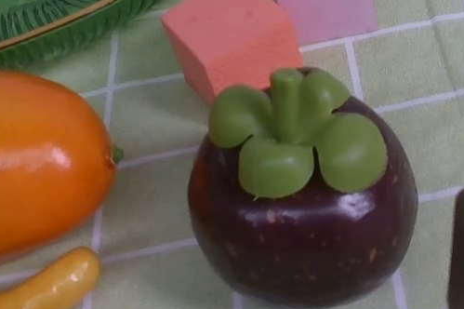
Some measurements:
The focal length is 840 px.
1. What width must the gripper clear to close on the mangosteen at 300,184? Answer in mm.
The span of the mangosteen at 300,184 from edge to edge is 62 millimetres.
2. The mangosteen at 300,184 — depth? Answer in mm.
The distance between the lens and the mangosteen at 300,184 is 212 millimetres.
